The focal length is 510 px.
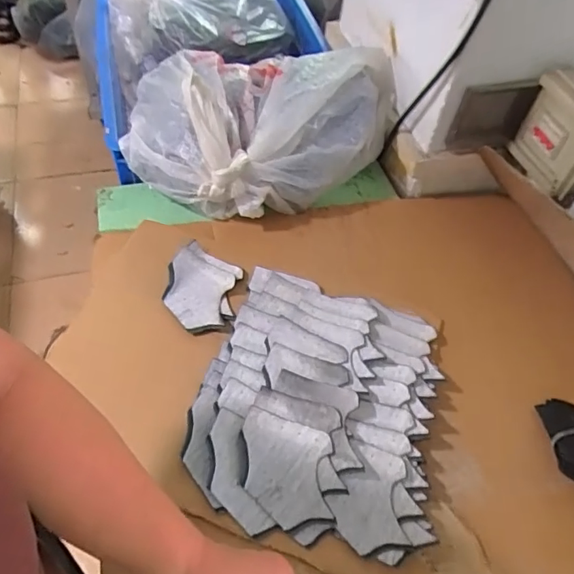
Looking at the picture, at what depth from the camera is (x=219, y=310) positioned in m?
0.716

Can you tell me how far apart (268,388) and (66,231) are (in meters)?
1.402

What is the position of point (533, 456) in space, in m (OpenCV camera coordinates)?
(0.316, 0.217, 0.663)

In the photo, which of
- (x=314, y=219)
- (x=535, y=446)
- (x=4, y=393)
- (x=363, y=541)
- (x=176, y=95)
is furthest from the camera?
(x=314, y=219)

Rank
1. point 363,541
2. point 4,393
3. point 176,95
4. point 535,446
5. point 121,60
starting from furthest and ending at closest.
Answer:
point 121,60
point 176,95
point 535,446
point 363,541
point 4,393

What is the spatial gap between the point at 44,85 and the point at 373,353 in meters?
2.213

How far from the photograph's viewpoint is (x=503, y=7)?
0.662 m

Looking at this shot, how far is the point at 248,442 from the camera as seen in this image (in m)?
0.586

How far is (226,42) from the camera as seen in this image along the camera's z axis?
1034mm

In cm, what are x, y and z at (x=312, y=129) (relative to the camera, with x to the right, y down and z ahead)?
(4.0, -25.5, 80.5)

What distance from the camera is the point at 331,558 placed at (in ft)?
1.761

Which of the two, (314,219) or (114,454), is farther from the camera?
(314,219)

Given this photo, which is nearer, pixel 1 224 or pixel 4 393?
pixel 4 393

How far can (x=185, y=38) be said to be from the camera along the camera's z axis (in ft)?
3.374

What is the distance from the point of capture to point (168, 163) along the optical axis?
774 millimetres

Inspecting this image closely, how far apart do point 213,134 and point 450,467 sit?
0.534 m

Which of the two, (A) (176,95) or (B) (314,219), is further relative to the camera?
(B) (314,219)

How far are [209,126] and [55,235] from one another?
4.112 ft

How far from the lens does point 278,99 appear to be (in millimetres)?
810

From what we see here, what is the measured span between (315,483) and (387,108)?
640 millimetres

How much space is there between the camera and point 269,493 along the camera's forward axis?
1.851 feet

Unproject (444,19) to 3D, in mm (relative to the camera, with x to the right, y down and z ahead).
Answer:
(332, -567, 1050)

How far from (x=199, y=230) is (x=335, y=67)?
13.99 inches
